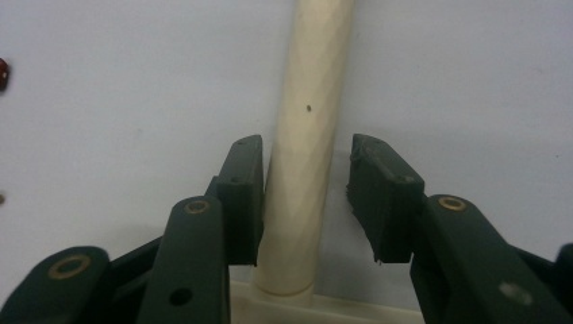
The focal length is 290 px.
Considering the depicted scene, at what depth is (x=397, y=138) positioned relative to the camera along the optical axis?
0.113 m

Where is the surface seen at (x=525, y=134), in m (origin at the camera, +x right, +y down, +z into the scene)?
(0.091, -0.010, 0.111)

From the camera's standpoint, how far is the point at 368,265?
103mm

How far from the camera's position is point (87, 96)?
0.417ft

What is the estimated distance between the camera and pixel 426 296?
2.58 inches

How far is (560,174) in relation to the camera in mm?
106

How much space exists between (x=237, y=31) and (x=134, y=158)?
0.070m

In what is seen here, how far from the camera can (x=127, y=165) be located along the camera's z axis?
118 mm

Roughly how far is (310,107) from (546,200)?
0.091 metres

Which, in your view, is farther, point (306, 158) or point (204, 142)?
point (204, 142)

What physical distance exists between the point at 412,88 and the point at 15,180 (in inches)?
6.53

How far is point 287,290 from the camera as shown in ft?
0.259

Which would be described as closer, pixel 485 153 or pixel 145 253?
pixel 145 253

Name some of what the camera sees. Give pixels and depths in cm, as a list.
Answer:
- brush handle (307, 135): 9.0 cm

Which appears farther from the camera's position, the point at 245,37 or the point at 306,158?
the point at 245,37

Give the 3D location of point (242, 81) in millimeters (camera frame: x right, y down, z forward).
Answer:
(-18, -34, 124)

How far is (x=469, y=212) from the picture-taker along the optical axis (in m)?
0.066
